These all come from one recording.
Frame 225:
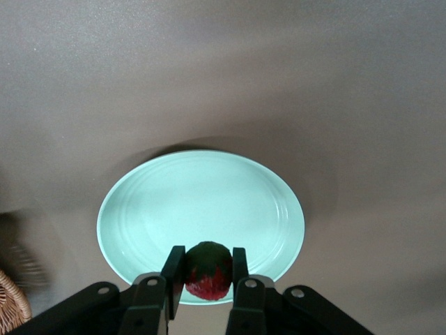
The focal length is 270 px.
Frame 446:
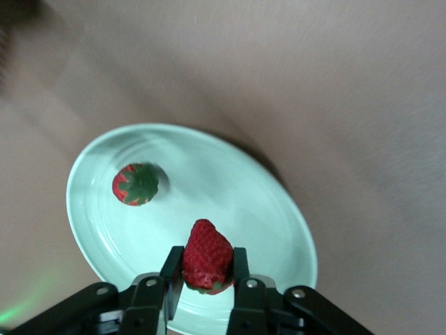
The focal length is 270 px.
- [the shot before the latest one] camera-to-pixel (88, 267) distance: 0.307m.
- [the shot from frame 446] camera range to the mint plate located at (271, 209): 0.189m.
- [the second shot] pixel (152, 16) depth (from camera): 0.161m.
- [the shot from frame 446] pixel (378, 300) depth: 0.201m.
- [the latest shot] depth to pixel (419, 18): 0.126m.
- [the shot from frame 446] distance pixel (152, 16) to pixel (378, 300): 0.250m.
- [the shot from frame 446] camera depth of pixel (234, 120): 0.173m.
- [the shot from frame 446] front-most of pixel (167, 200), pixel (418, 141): Pixel (418, 141).
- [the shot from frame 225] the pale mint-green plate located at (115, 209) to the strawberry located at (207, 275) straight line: 0.140m.
